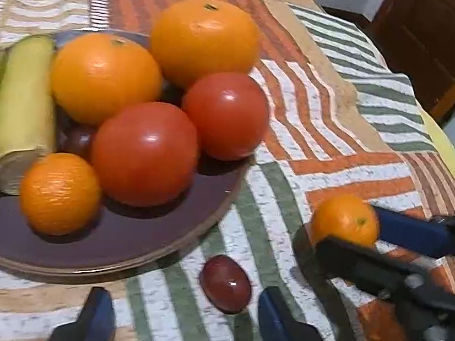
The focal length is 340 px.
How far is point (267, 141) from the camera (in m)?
0.208
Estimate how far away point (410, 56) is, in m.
1.531
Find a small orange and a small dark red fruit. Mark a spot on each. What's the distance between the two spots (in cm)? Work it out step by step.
Small orange: at (62, 187), depth ≈ 13.2 cm
Small dark red fruit: at (224, 281), depth ≈ 14.5 cm
Difference in the image plane ≈ 7.8 cm
Depth difference = 14.5 - 13.2 = 1.3 cm
Distance = √(difference in the image plane² + depth difference²) = √(7.8² + 1.3²) = 7.9 cm
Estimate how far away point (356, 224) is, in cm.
13.6
